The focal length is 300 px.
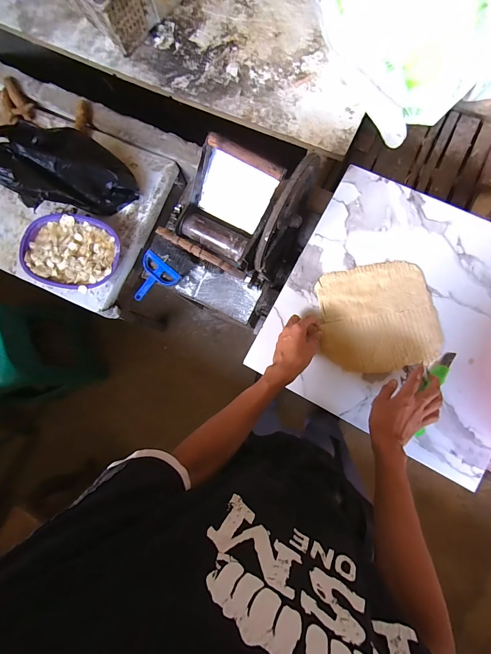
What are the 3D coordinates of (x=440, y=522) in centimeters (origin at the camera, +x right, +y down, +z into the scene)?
(87.7, 87.9, 134.4)

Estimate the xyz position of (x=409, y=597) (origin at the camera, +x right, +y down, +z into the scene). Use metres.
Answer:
(0.192, 0.316, 0.350)

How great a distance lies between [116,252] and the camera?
88.4 centimetres

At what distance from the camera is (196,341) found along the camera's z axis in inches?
60.97

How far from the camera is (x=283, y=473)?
0.41m

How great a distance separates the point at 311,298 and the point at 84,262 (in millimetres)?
686

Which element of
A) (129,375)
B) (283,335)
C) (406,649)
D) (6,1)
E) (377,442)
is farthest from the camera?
(129,375)

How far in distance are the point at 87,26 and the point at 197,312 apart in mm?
1093

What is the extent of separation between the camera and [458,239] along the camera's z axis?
0.62m

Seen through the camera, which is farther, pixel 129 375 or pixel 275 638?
pixel 129 375

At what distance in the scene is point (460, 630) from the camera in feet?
4.29

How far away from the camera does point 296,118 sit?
2.980 feet

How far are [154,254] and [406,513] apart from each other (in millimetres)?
842

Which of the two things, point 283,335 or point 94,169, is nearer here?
point 283,335

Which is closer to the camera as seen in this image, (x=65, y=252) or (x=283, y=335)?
(x=283, y=335)

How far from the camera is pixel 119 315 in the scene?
102.3 cm

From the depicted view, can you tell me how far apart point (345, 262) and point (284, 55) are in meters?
0.79

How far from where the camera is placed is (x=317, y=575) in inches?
11.32

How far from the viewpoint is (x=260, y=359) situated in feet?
2.09

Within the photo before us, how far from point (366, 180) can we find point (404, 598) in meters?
0.71

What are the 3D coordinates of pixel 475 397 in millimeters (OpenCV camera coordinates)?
(446, 136, 580)

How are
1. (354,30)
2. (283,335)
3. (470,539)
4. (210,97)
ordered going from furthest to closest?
1. (470,539)
2. (210,97)
3. (354,30)
4. (283,335)

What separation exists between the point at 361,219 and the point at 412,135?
698mm
